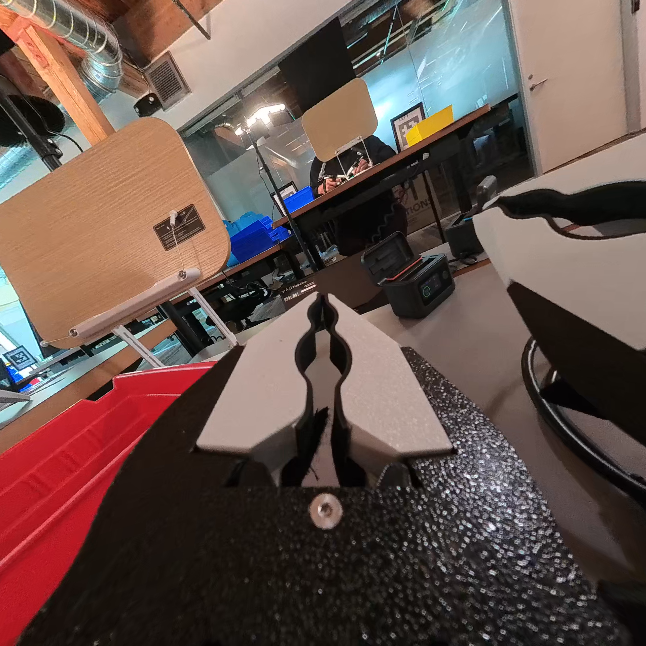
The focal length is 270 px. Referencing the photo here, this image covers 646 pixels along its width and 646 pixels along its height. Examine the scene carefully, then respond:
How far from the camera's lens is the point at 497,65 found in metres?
2.909

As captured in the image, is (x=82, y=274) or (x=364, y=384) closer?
(x=364, y=384)

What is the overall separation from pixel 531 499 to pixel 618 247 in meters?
0.065

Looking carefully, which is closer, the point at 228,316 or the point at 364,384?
the point at 364,384

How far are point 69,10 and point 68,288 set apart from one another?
112.07 inches

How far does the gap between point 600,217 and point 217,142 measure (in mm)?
4337

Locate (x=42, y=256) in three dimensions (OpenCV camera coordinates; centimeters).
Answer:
(-41.8, -9.9, 40.4)

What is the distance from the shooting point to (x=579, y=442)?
0.131 metres

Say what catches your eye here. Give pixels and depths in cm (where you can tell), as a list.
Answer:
- white stand (135, 308): 39.5 cm
- black cord (583, 445)
- white table (468, 349): 23.4 cm
- black charging case (412, 283): 29.6 cm
- red bin (70, 472): 25.2 cm

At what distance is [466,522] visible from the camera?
0.158ft

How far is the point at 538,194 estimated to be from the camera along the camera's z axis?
10.1cm

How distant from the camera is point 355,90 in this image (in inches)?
50.20

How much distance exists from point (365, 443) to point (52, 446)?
32.4 cm

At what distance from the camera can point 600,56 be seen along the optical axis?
9.129ft

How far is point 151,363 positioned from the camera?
471 mm

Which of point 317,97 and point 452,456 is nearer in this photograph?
point 452,456

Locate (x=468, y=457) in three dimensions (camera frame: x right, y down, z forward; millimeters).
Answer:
(34, 31, 62)

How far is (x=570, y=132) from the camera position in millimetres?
3060
